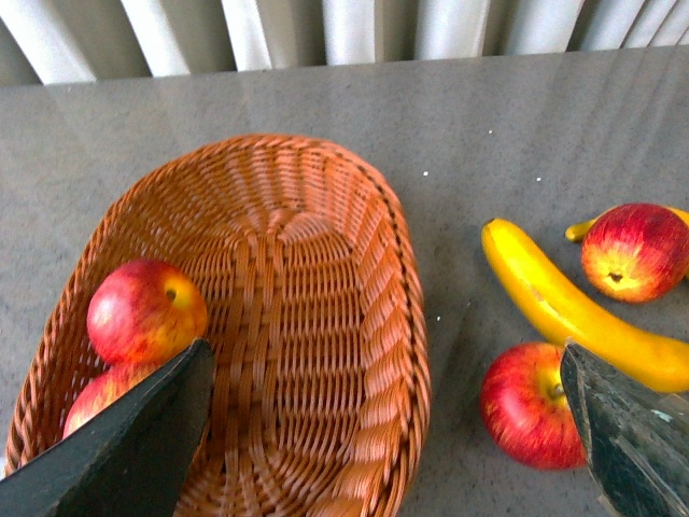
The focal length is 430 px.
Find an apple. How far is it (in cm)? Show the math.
Location: (528, 419)
Edge pixels: (514, 345), (540, 469)
Apparent size = sqrt((540 - 514)^2 + (469 - 345)^2) = 127 px
Physical size ≈ 6.8 cm
Distance from the camera = focal length * physical size / apparent size = 430 * 6.8 / 127 = 23.0 cm
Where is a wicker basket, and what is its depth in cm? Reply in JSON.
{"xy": [285, 228], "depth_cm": 38.2}
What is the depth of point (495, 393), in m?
0.244
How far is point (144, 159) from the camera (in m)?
0.482
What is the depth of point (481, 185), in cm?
42.9
